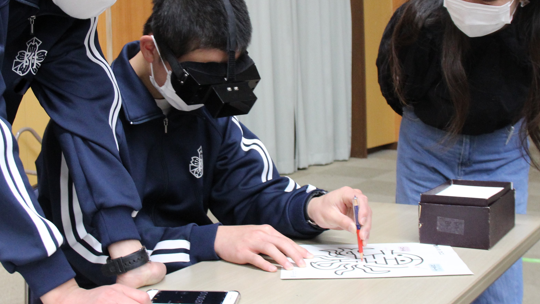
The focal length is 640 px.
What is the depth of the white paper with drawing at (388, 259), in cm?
114.4
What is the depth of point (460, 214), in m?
1.221
